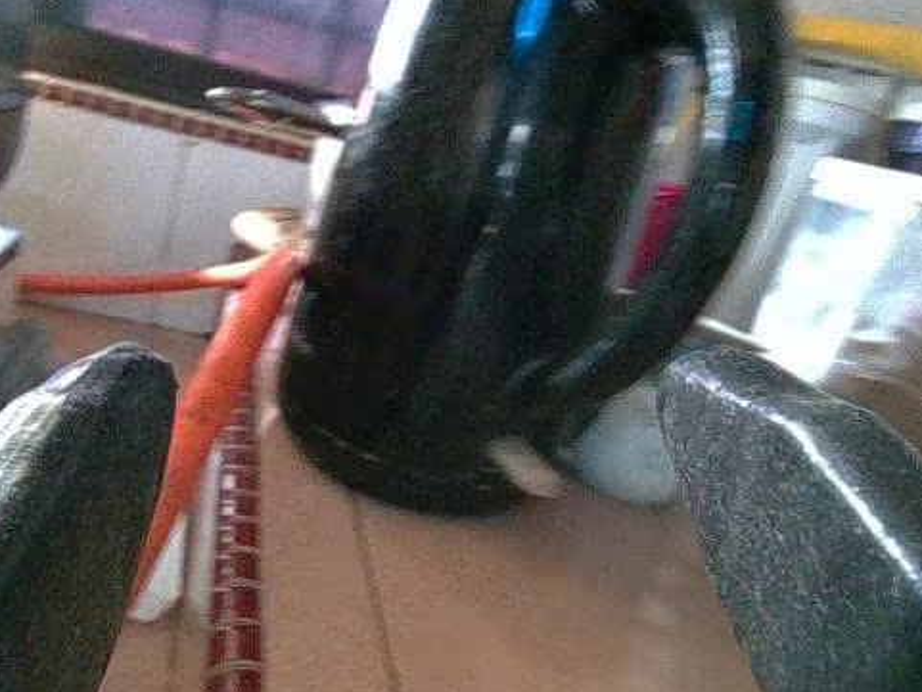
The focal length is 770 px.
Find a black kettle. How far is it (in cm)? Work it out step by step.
Position in the image: (457, 158)
Endpoints: (343, 150), (723, 271)
Span in pixels = √((723 - 343)² + (271 - 150)²) = 399 px
Physical span ≈ 16.9 cm
Depth = focal length × physical span / span in pixels = 770 × 16.9 / 399 = 32.6 cm
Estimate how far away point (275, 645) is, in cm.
24.6
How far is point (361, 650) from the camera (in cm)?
25.7
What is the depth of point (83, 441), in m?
0.071
